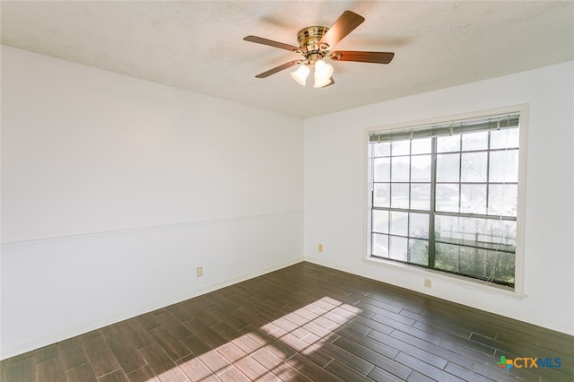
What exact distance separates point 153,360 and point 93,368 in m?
0.44

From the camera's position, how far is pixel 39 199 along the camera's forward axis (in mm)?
2303

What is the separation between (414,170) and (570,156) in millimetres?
1454

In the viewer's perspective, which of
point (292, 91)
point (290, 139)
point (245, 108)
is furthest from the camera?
point (290, 139)

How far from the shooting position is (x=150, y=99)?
9.56 ft

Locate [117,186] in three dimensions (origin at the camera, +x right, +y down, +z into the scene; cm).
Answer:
(-175, -5, 271)

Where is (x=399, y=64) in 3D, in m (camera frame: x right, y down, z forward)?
(1.06, -1.20, 2.46)

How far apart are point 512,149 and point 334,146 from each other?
88.4 inches

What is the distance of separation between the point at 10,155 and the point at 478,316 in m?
4.70

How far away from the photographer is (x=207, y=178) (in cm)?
344

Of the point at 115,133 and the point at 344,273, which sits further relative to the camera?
the point at 344,273

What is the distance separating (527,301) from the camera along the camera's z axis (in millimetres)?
2691

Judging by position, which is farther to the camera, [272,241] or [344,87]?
[272,241]

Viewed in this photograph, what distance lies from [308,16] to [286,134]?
2.75m

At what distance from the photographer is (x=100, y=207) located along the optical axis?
2613 millimetres

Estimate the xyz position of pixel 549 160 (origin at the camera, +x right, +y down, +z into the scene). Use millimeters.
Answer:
(2561, -293, 2551)

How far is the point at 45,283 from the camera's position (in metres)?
2.34

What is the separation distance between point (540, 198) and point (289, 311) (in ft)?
9.31

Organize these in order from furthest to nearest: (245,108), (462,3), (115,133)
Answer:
(245,108) → (115,133) → (462,3)

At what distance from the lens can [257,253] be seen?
4.07 metres

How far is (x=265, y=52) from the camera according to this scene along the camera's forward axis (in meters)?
2.21

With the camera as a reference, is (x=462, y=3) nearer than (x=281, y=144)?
Yes

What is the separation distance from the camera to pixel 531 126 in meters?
2.63
